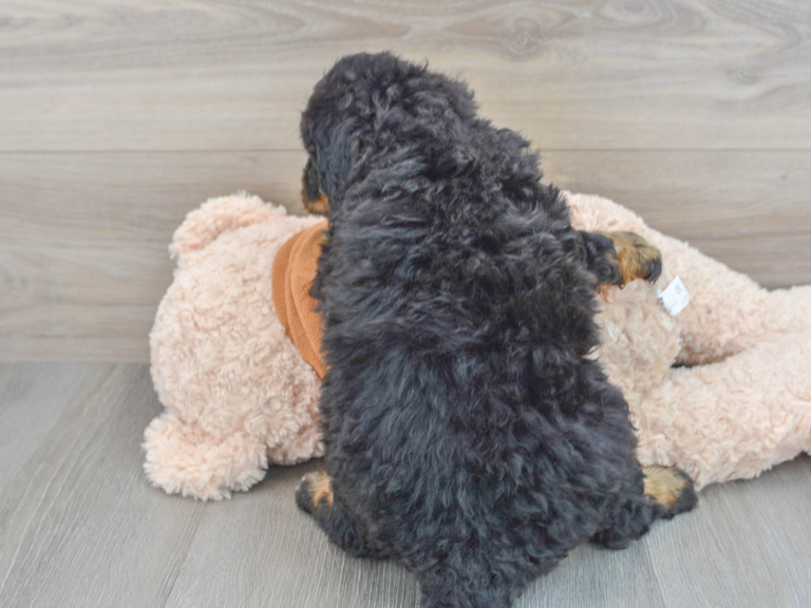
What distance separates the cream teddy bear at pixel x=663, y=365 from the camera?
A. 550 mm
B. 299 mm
A
